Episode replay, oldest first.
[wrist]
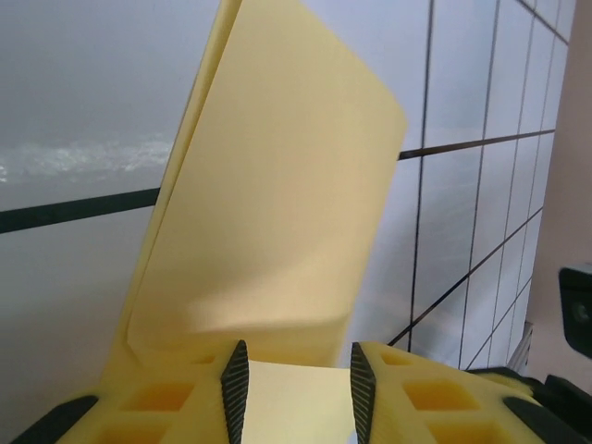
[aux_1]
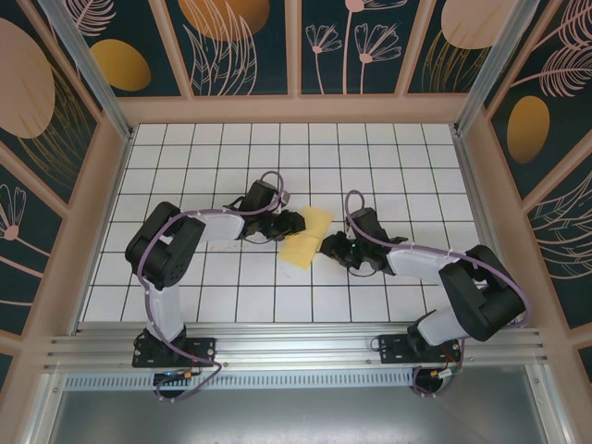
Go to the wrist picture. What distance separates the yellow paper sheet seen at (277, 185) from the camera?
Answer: The distance between the lens and the yellow paper sheet seen at (277, 185) is 11.5 cm.
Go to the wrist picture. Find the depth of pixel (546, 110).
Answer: Relative to the camera, pixel (546, 110) sits at a depth of 40.6 cm.
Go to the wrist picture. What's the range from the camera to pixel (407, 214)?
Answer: The distance from the camera to pixel (407, 214) is 18.6 cm.
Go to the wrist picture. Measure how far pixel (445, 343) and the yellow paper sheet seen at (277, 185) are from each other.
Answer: Pixel (445, 343) and the yellow paper sheet seen at (277, 185) are 21.7 cm apart.
